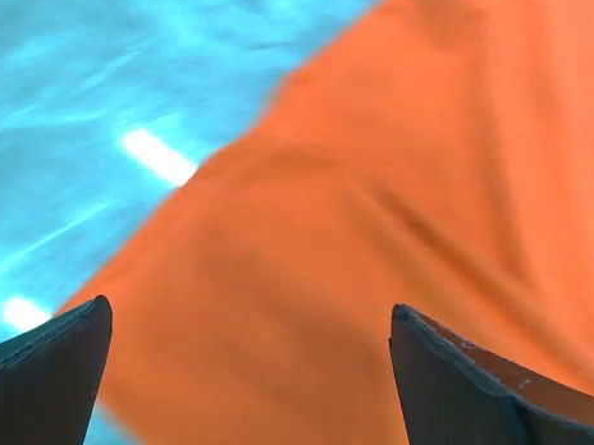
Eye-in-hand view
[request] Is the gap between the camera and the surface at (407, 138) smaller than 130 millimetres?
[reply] no
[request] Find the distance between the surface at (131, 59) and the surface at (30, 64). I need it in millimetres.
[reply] 44 millimetres
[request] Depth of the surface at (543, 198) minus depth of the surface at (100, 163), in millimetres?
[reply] 39 millimetres
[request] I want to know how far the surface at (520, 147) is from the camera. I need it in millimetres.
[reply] 261 millimetres
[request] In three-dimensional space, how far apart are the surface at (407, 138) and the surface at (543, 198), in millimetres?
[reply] 78 millimetres
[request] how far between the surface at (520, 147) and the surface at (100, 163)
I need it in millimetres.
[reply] 205 millimetres
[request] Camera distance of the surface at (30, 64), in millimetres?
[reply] 220 millimetres
